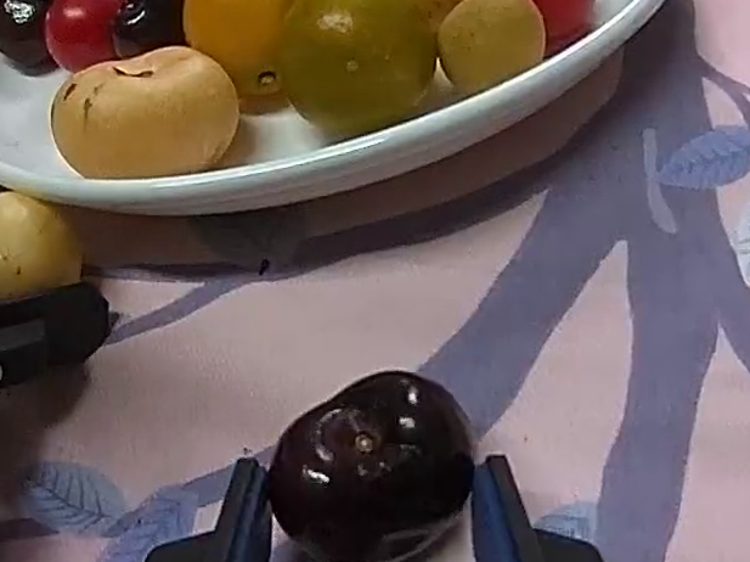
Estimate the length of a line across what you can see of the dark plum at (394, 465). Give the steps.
Actual size ≈ 3.4 cm
Endpoints: (287, 532), (465, 421)
Apparent size = √((465 − 287)² + (532 − 421)²) = 210 px
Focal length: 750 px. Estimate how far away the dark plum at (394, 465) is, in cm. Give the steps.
Depth = focal length × actual size / apparent size = 750 × 3.4 / 210 = 12.1 cm
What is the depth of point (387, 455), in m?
0.113
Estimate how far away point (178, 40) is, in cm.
20.1
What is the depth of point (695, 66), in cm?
18.5
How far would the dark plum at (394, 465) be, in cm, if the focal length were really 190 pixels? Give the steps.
Depth = focal length × actual size / apparent size = 190 × 3.4 / 210 = 3.1 cm
